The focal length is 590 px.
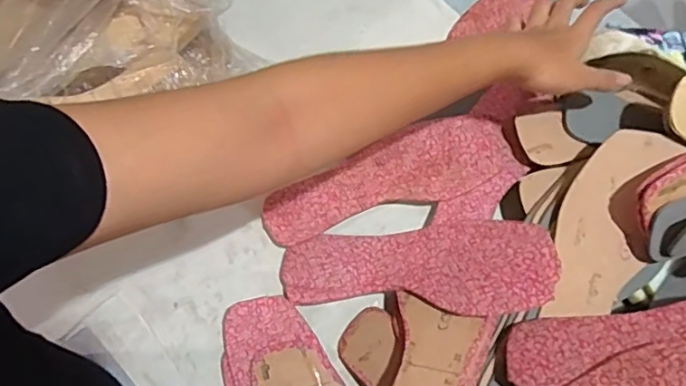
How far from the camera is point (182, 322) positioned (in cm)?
55.9

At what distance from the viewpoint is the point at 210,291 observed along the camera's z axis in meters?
0.568

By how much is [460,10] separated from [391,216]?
252 millimetres

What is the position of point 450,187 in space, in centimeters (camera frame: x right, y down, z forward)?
(10.3, -0.6, 56.6)

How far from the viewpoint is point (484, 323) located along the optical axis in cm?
48.5

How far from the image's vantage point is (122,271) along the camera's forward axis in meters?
0.571

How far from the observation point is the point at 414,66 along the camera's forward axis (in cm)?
41.2

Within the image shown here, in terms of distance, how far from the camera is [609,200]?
1.628ft

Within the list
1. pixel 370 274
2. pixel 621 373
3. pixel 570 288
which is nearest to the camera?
pixel 621 373

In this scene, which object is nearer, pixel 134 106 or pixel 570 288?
pixel 134 106

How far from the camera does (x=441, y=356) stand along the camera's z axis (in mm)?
477

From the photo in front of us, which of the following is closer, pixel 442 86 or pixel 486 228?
pixel 442 86

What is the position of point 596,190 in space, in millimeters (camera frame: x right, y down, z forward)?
(214, -2, 498)

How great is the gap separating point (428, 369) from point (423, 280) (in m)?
0.077

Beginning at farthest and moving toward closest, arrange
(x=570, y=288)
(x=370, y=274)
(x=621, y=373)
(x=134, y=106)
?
1. (x=370, y=274)
2. (x=570, y=288)
3. (x=621, y=373)
4. (x=134, y=106)

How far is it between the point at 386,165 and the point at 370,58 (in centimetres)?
20.0

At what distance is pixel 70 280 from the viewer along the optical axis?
0.553 metres

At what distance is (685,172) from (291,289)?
1.117ft

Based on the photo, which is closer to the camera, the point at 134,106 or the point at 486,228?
the point at 134,106

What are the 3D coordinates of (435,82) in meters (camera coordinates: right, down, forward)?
(0.067, -0.080, 0.424)

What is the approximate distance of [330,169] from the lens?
586mm

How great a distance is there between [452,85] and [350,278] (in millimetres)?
204

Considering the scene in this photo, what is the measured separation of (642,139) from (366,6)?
12.81 inches
